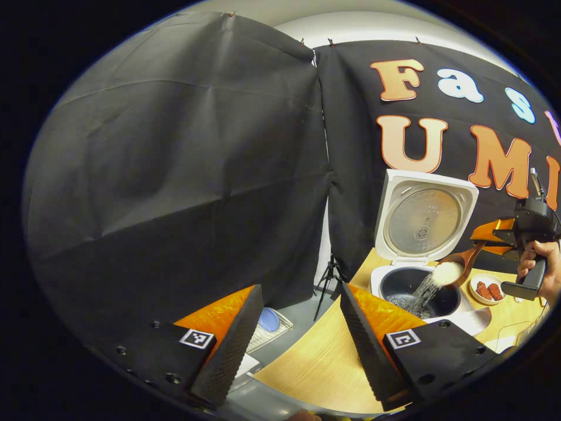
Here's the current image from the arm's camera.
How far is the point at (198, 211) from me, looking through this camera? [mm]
457 mm, roughly.

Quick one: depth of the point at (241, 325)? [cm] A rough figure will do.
About 9 cm from the camera.

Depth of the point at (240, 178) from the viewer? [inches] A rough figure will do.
22 in or so.

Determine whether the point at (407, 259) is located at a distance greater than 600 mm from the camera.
No

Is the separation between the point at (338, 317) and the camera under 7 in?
No

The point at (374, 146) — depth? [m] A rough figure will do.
It's 0.80 m away.

